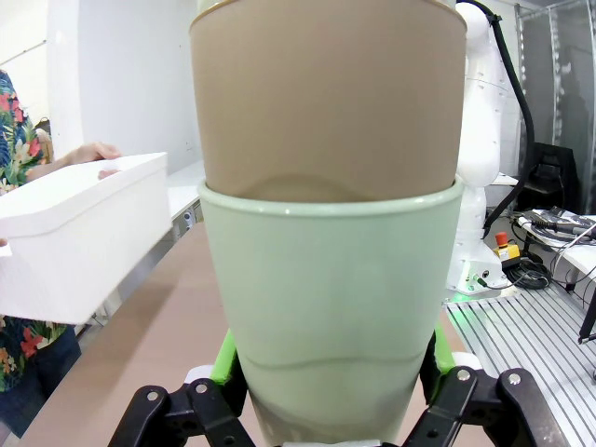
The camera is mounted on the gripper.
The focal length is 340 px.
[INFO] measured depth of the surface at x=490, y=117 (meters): 0.626
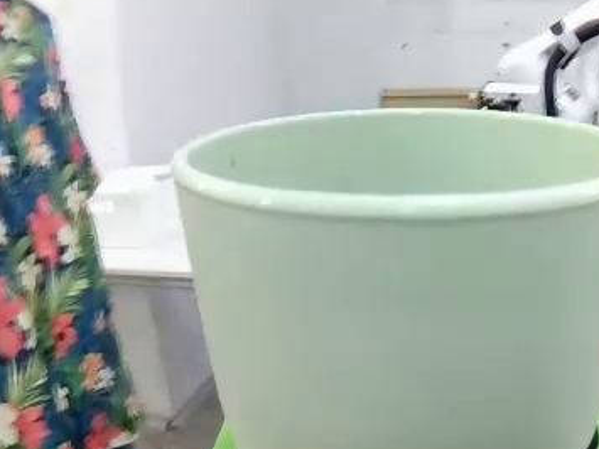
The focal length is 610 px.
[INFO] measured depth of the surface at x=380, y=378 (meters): 0.073
